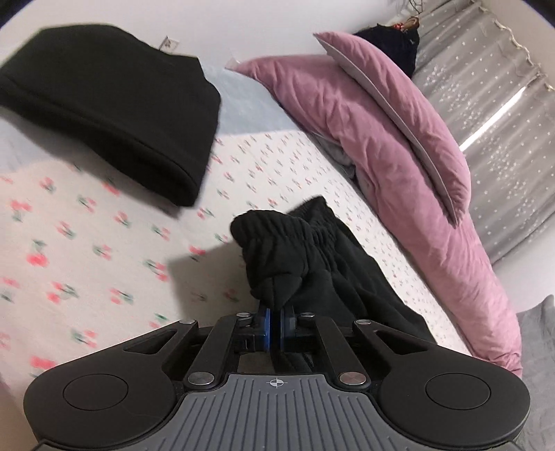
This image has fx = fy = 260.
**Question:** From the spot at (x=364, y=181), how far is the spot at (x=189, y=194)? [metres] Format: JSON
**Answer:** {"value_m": 0.550}

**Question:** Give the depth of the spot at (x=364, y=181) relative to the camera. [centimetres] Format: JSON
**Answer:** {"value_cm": 65.0}

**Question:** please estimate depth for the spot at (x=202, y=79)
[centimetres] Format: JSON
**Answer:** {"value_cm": 33.3}

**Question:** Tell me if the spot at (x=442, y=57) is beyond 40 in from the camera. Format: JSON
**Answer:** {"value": true}

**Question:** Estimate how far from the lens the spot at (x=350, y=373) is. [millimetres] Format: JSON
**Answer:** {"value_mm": 61}

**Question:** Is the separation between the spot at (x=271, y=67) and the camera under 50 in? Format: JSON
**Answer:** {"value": true}

